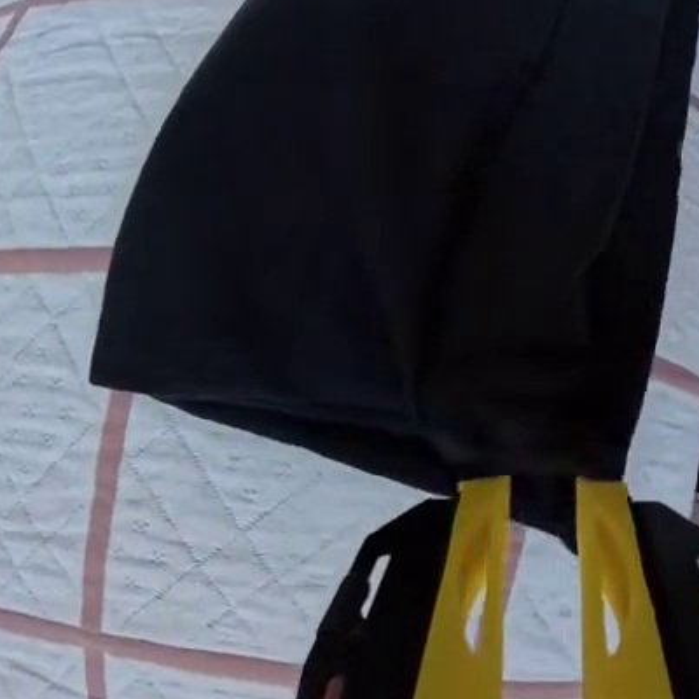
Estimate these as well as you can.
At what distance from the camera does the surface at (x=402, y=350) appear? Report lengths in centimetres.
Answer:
Around 18.5 centimetres
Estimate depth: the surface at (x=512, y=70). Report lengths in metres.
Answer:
Around 0.207 metres
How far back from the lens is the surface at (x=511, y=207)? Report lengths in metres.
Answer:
Around 0.197 metres
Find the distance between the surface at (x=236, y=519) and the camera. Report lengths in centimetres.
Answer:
Around 18.3 centimetres
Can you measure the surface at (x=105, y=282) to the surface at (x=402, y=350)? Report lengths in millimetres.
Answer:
Around 118 millimetres
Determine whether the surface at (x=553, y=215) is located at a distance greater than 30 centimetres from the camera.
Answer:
No
